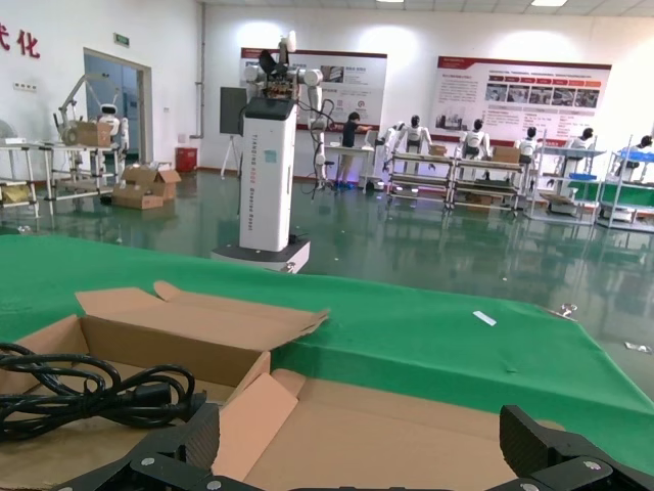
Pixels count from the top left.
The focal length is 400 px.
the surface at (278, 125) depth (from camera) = 8 feet
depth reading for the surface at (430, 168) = 20 feet
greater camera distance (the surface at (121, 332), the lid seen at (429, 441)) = The surface at (121, 332)
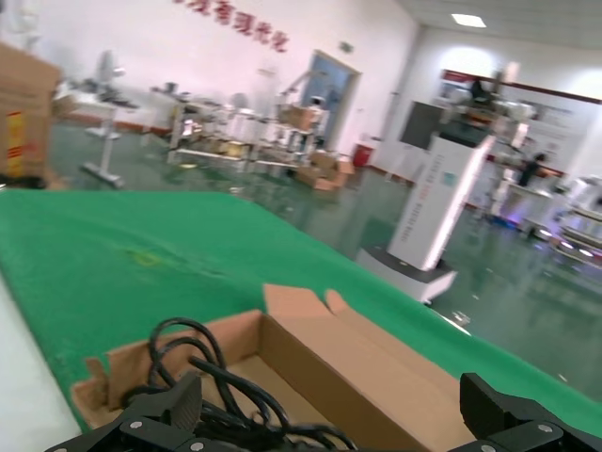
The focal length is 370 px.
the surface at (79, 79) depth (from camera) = 12 feet
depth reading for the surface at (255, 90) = 17 feet
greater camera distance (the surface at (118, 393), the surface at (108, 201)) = The surface at (108, 201)
